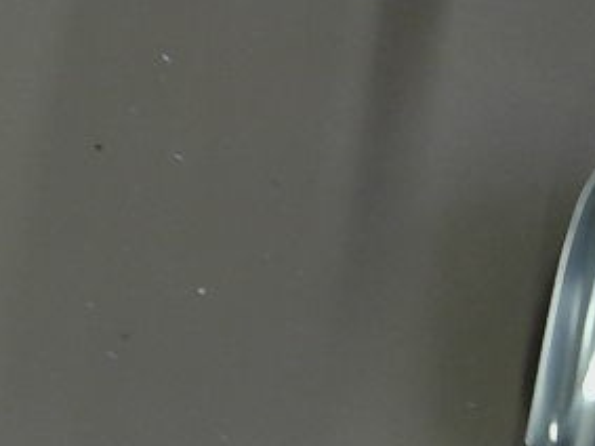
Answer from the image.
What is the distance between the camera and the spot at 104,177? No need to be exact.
approximately 375 millimeters
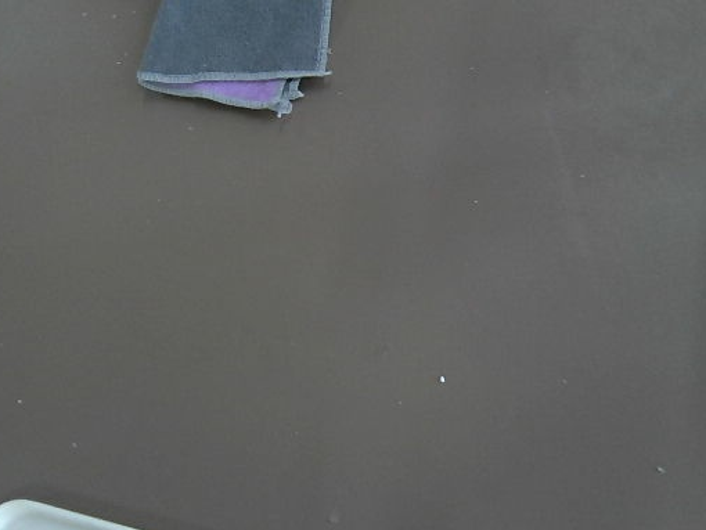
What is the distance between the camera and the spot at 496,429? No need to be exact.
approximately 328 millimeters
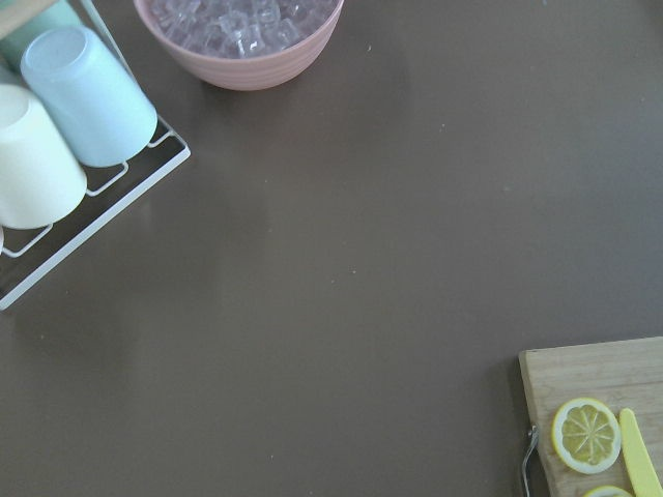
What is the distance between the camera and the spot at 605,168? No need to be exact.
approximately 497 millimeters
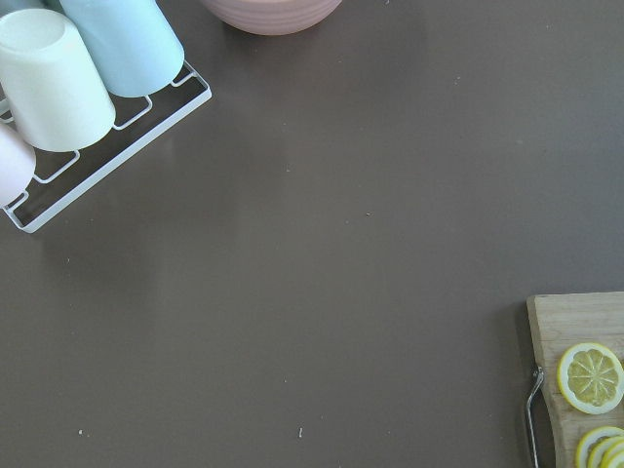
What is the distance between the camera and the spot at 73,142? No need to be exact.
approximately 357 millimeters
